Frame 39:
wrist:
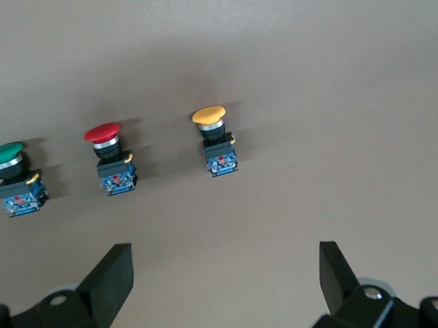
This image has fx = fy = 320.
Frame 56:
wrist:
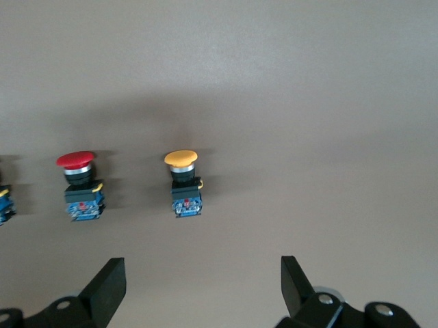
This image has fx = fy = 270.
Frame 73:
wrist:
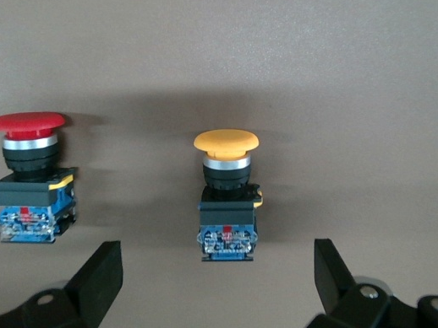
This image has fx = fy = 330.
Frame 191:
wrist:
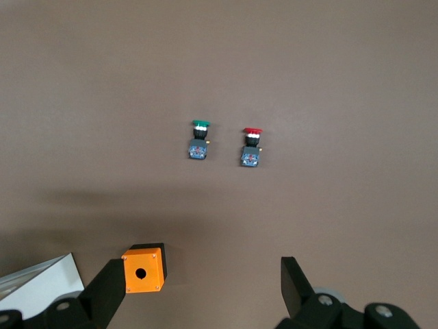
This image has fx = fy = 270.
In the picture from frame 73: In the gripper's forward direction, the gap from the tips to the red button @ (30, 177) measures 0.04 meters.
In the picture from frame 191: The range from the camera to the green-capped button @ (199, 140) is 0.54 meters.
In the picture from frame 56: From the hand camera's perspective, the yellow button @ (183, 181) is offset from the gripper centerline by 0.02 meters up.
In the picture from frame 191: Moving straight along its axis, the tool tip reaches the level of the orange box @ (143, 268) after 0.35 meters.
